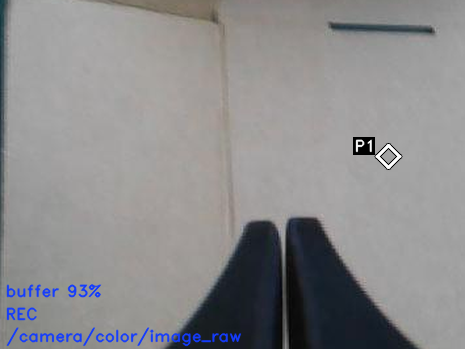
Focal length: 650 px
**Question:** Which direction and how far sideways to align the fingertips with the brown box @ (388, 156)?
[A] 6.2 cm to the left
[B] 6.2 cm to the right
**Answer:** B

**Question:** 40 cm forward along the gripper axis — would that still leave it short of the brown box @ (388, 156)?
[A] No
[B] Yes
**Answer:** A

